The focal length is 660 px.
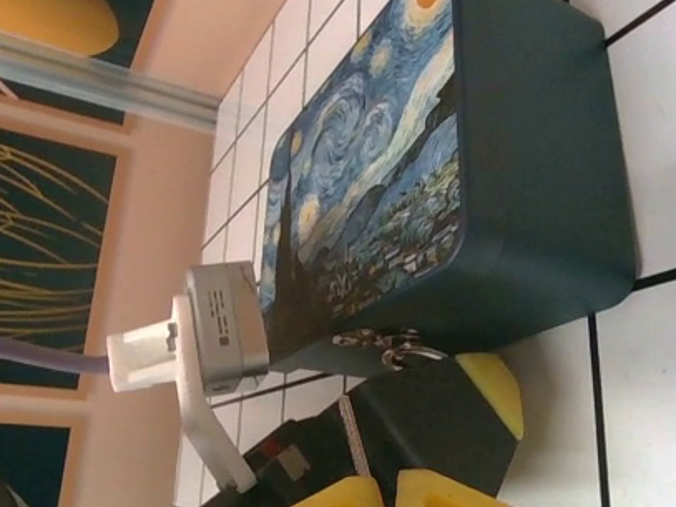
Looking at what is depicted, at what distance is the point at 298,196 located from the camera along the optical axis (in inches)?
12.32

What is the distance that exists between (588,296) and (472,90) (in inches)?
3.08

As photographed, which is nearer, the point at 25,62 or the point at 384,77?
the point at 384,77

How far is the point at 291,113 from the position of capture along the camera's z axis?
0.597 meters

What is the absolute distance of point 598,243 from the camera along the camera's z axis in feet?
0.685

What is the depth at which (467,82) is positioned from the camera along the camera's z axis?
0.669 feet

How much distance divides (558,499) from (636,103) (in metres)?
0.147

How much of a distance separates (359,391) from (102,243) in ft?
2.286

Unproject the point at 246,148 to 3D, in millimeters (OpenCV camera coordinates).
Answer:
(-97, -111, 711)

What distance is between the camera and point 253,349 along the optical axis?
0.223 m

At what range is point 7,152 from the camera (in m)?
0.822

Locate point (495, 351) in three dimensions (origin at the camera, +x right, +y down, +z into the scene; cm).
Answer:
(6.8, 4.2, 28.0)

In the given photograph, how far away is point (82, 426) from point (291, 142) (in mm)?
563

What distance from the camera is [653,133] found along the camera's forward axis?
0.225 metres

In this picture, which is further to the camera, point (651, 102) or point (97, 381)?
point (97, 381)

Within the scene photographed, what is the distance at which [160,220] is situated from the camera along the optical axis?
87.5cm

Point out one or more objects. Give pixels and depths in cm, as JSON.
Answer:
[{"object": "thin silver key", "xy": [352, 434], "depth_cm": 20.8}]

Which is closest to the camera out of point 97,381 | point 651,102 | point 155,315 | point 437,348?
point 651,102
